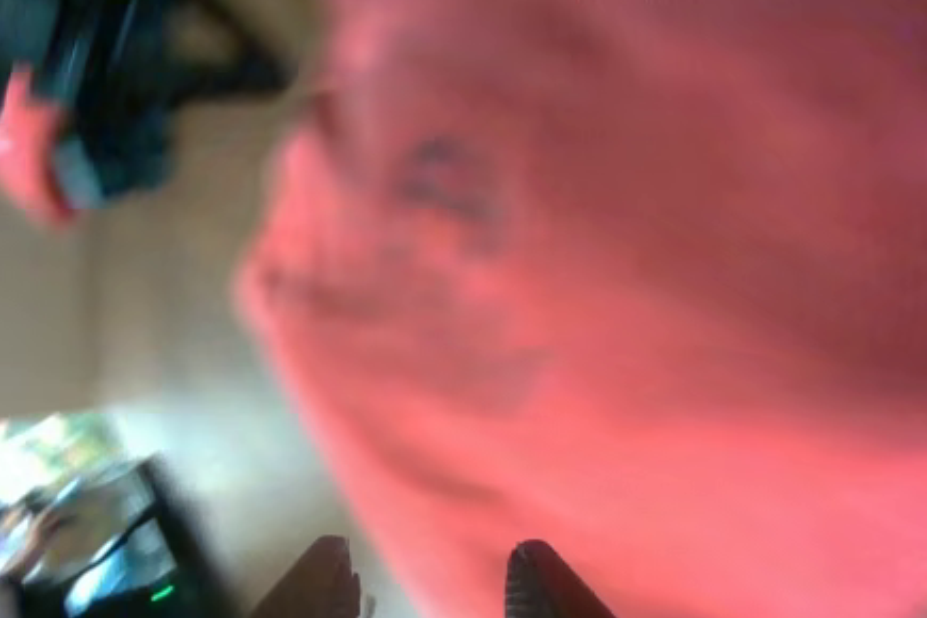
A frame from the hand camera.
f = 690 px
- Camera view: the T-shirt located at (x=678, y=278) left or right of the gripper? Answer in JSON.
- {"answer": "right"}
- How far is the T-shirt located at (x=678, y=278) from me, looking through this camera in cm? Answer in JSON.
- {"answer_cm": 15.6}
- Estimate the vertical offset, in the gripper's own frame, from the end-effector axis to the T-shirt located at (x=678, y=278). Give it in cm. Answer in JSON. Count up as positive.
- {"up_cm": 1.5}
